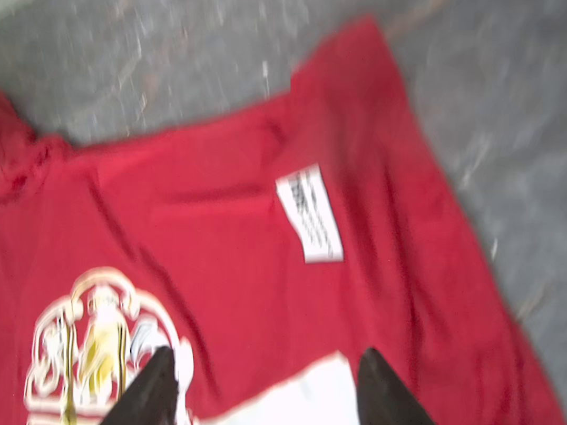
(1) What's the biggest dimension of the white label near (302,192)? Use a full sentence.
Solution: The overall length of the white label near (302,192) works out to 53 millimetres.
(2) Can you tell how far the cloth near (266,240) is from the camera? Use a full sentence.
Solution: The estimated depth of the cloth near (266,240) from the camera is 240 millimetres.
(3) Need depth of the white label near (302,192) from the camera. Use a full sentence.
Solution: In camera coordinates, the white label near (302,192) has a depth of 212 millimetres.
